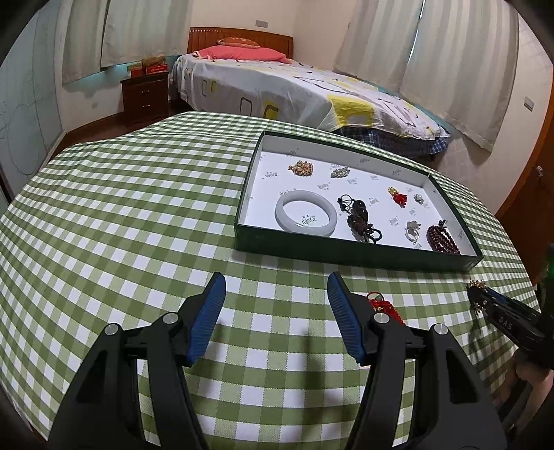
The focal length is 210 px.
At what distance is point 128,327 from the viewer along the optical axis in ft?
0.392

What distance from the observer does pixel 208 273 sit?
17.1 centimetres

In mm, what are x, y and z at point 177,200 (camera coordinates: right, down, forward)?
(-115, -26, 225)

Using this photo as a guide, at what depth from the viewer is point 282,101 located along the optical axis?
61.1cm

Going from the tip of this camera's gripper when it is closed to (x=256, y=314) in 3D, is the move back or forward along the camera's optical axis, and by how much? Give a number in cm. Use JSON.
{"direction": "forward", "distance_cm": 2.2}

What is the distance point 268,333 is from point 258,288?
0.039 m

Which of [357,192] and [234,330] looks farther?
[357,192]

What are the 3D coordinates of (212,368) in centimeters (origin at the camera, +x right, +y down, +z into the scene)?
(-4.5, 9.9, 11.6)

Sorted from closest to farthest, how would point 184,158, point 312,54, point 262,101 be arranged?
point 184,158, point 262,101, point 312,54

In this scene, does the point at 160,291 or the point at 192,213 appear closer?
the point at 160,291

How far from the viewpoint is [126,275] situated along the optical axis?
0.150 meters

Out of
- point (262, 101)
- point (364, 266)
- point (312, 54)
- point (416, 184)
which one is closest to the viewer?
point (364, 266)

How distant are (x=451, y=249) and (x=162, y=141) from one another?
1.633ft

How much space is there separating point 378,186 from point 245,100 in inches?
27.46

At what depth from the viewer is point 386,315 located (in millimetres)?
73

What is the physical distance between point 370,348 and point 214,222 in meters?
0.185

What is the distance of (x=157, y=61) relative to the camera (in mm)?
1312

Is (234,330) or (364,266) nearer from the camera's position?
(234,330)

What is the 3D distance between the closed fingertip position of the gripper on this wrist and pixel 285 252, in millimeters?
60

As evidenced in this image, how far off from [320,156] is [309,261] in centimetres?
20.6

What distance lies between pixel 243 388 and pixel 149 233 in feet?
0.538

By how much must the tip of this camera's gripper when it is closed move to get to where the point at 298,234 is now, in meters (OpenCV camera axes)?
(0.017, -0.026, 0.039)

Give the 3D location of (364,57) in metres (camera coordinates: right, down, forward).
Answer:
(0.805, -1.543, 1.423)

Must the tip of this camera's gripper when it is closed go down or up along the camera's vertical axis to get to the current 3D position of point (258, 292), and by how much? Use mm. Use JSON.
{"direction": "down", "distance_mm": 21}

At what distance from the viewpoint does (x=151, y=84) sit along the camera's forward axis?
1375mm

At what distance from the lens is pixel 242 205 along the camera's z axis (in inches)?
7.79

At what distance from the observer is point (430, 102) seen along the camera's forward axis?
115.2cm
